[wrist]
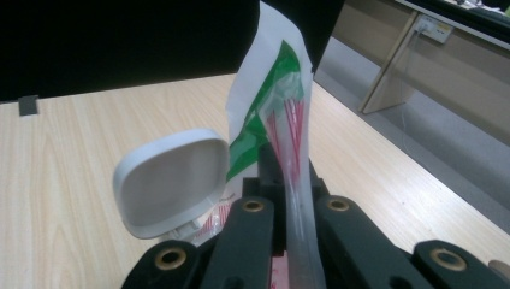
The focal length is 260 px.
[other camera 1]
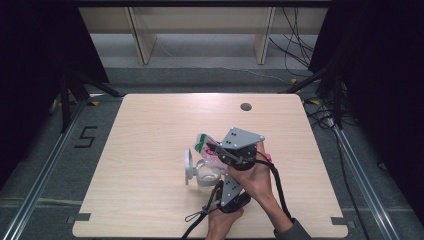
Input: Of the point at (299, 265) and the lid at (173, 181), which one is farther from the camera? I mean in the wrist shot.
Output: lid at (173, 181)
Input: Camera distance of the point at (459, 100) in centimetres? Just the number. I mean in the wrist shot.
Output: 128.1
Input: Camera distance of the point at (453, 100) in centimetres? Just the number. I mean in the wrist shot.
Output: 129.9
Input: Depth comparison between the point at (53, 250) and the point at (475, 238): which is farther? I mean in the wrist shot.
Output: point at (475, 238)
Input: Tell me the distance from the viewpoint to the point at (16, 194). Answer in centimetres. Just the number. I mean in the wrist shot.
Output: 28.6
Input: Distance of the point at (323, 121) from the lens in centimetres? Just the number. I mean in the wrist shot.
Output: 50.1
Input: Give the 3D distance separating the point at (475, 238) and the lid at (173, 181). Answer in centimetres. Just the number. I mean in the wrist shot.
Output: 43.3
